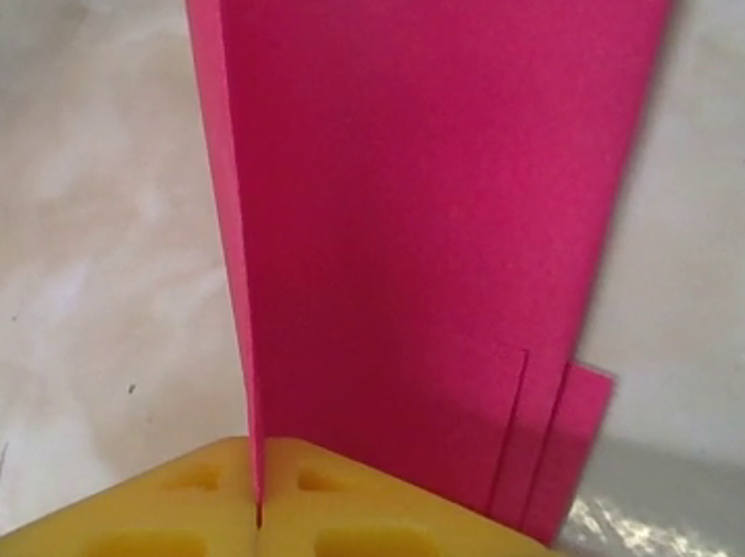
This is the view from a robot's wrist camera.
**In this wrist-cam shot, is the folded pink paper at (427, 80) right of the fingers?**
Yes.

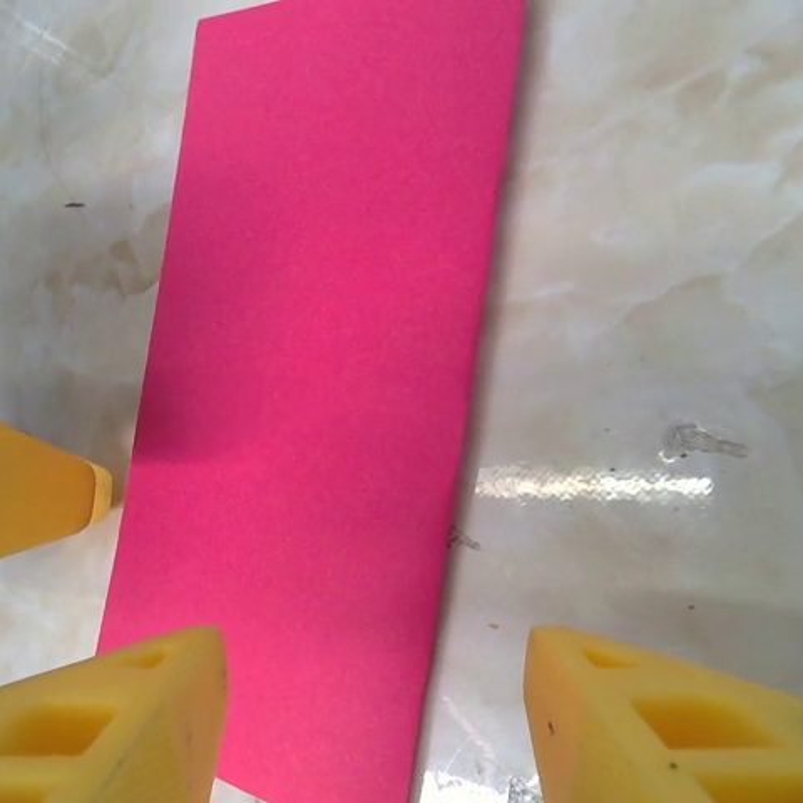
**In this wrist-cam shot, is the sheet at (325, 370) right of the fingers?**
No.

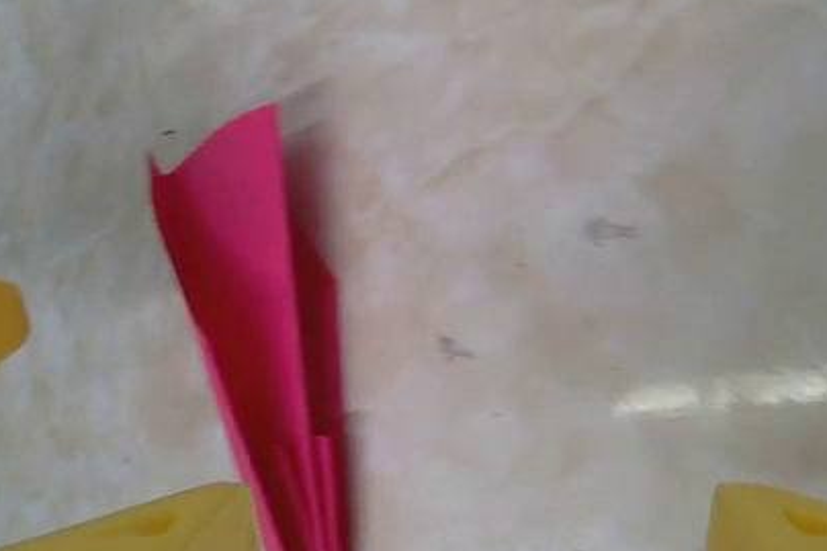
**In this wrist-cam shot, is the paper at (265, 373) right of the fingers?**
No.

